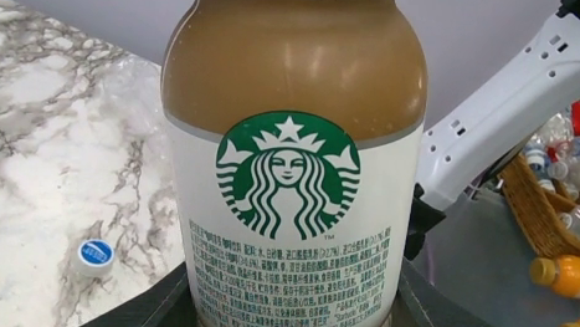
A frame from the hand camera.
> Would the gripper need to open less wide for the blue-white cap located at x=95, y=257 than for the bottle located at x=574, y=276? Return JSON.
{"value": "yes"}
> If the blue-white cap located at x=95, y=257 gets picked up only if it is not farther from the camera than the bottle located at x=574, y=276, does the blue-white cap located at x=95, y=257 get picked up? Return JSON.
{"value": "yes"}
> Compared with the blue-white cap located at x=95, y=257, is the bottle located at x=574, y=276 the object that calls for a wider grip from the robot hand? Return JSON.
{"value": "yes"}
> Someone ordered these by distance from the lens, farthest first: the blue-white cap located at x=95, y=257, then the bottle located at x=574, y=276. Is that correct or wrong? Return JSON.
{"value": "wrong"}
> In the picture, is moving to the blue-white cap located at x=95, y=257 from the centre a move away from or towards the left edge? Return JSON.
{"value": "towards"}
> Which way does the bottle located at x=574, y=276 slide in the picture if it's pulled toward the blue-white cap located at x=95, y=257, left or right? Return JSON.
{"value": "left"}
